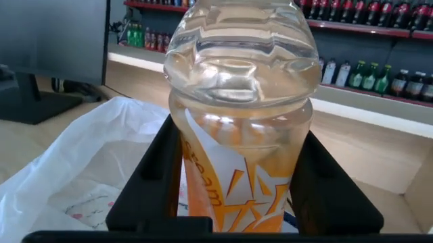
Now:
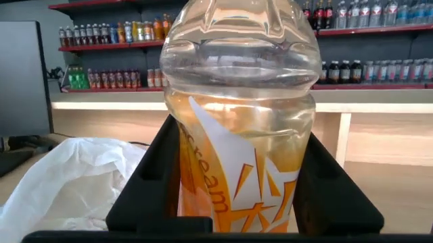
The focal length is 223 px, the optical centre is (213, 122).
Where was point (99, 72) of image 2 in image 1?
[155, 33]
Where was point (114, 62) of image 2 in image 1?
[172, 25]
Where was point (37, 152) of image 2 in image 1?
[86, 100]
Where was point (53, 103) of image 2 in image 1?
[109, 54]
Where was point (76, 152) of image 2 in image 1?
[122, 114]
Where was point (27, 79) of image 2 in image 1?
[89, 22]
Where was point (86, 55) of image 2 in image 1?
[147, 13]
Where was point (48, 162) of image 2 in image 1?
[93, 118]
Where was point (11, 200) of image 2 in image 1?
[49, 151]
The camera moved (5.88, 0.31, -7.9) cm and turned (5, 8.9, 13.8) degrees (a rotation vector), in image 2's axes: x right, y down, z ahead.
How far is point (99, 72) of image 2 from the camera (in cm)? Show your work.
Same point in image 1: (155, 33)
Lens distortion: small
Corrected for the turn = (155, 33) rotated by (-5, -8.9, -13.8) degrees = (100, 71)
Parallax in x = 100 - 99 = 1 px, too small to triangulate
Estimated depth ≈ 177.4 cm
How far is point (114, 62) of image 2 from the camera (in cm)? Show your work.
Same point in image 1: (172, 25)
Lens distortion: small
Corrected for the turn = (172, 25) rotated by (-5, -8.9, -13.8) degrees = (117, 60)
Parallax in x = 117 - 114 = 3 px, too small to triangulate
Estimated depth ≈ 195.7 cm
